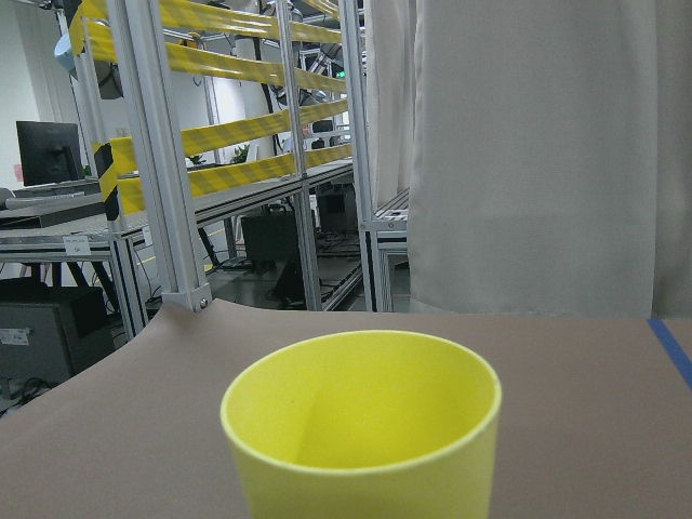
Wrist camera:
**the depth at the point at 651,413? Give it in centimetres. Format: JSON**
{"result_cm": 26.1}

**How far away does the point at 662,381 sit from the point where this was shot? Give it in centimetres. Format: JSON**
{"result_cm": 28.9}

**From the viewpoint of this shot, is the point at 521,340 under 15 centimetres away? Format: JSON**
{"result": false}

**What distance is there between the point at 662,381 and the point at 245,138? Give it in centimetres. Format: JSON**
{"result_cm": 170.7}

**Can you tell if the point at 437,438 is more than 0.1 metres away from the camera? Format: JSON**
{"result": true}

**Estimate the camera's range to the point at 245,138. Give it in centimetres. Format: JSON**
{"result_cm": 182.2}

